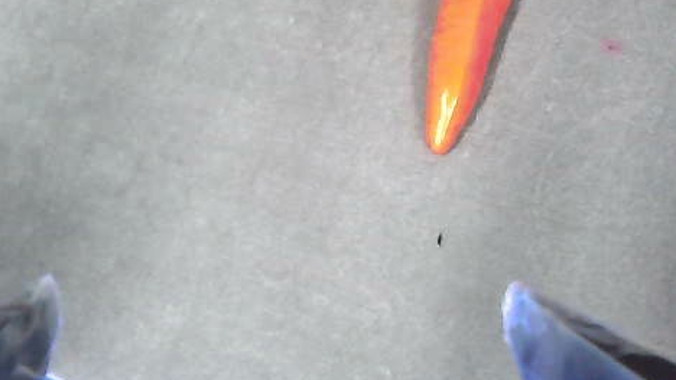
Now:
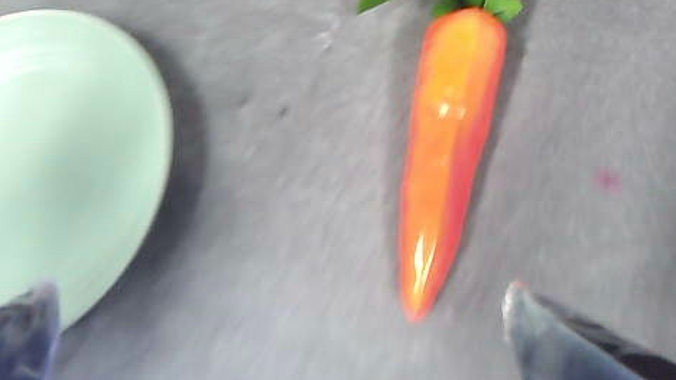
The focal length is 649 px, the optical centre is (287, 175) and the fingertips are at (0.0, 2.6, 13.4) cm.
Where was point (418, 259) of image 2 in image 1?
[442, 104]
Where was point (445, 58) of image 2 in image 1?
out of view
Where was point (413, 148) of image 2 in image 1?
[443, 10]
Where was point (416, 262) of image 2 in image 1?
[441, 106]
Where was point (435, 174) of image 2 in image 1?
[462, 31]
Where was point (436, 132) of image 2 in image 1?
out of view
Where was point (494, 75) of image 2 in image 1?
out of view
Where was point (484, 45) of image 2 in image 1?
out of view
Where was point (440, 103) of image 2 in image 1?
out of view
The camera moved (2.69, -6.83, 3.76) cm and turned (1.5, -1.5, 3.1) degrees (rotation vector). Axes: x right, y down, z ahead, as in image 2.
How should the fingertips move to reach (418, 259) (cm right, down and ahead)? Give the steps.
In image 1: (442, 104)
Lens distortion: small
Corrected for the turn = (442, 104) rotated by (-1.5, 1.5, -3.1) degrees = (456, 112)
Disparity in y = 112 - 259 = -147 px
Pixels from centre = 112 - 175 = -63 px
Depth = (focal length * move down - pixels from centre * move ahead) / disparity = (649 * (-6.83) - (-63) * 3.76) / (-147) = (-4432.67 - (-236.88)) / (-147) = -4195.79 / (-147) = 28.5 cm
Right of the camera = (x - centre x) * depth / focal length = (418 - 287) * 28.5 / 649 = 5.8 cm
Down from the camera = (y - centre y) * depth / focal length = (259 - 175) * 28.5 / 649 = 3.7 cm
From the fingertips = (right, down, depth) - fingertips = (5.8, 3.7, 28.5) - (0.0, 2.6, 13.4) = (5.8, 1.1, 15.1) cm
Between the fingers? no
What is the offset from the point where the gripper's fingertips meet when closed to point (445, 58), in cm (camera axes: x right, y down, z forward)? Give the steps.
In image 1: out of view, so can't triangulate
Estimated depth: about 29.4 cm
Right of the camera = (x - centre x) * depth / focal length = (445 - 287) * 29.4 / 649 = 7.2 cm
Down from the camera = (y - centre y) * depth / focal length = (58 - 175) * 29.4 / 649 = -5.3 cm
From the fingertips = (right, down, depth) - fingertips = (7.2, -5.3, 29.4) - (0.0, 2.6, 13.4) = (7.2, -7.9, 16.0) cm
Between the fingers? no
